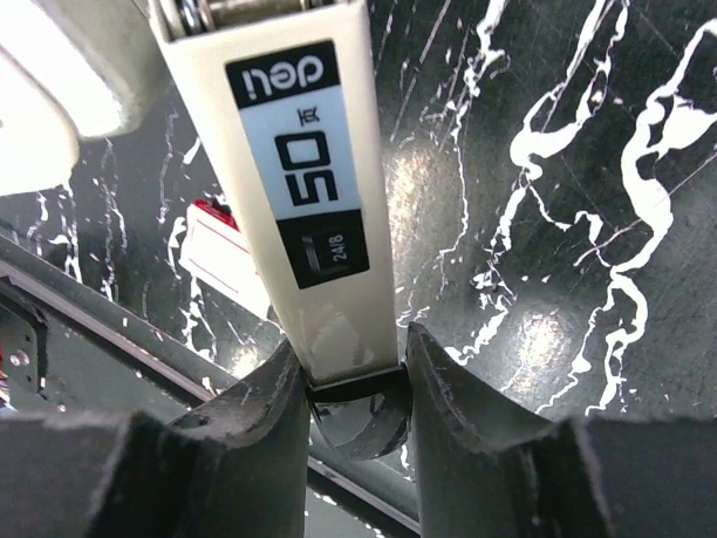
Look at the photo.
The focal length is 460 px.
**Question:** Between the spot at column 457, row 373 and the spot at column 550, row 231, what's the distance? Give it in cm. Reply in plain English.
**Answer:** The distance is about 10.8 cm.

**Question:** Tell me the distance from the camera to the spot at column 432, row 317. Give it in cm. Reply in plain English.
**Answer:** 21.6 cm or so.

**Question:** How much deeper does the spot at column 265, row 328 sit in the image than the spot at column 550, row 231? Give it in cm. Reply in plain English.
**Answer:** 8.3 cm more distance.

